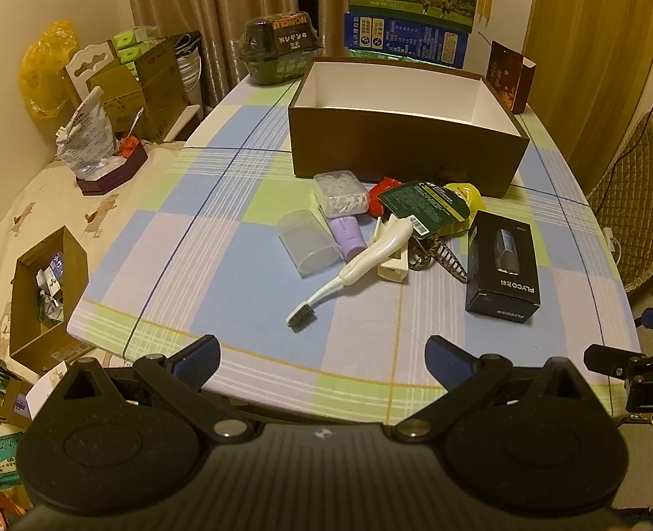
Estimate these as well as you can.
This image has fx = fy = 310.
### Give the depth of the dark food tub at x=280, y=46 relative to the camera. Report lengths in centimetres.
59 cm

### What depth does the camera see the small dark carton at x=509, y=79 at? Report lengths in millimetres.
562 mm

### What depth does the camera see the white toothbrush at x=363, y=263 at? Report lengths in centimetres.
33 cm

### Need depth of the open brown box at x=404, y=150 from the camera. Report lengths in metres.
0.41 m

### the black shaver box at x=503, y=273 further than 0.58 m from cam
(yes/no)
no

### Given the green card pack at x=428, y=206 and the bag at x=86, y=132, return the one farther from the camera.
the bag

